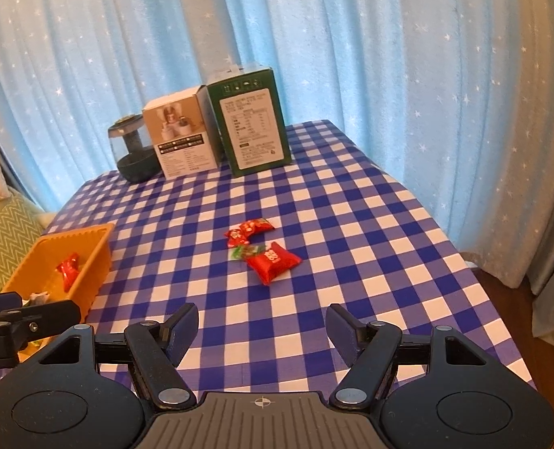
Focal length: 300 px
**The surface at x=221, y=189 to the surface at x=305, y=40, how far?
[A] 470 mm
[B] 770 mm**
[A] 470 mm

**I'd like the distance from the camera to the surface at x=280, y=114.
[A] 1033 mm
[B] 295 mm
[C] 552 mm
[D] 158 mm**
[C] 552 mm

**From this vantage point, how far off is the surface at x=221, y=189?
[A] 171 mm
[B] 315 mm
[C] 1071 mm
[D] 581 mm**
[D] 581 mm

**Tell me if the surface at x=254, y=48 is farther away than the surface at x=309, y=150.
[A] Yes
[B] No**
[A] Yes

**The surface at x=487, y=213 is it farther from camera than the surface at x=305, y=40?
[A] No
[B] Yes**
[B] Yes

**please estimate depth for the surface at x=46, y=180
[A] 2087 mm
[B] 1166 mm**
[B] 1166 mm

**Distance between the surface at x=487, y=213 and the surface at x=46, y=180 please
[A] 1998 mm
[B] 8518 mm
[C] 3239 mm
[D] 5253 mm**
[A] 1998 mm

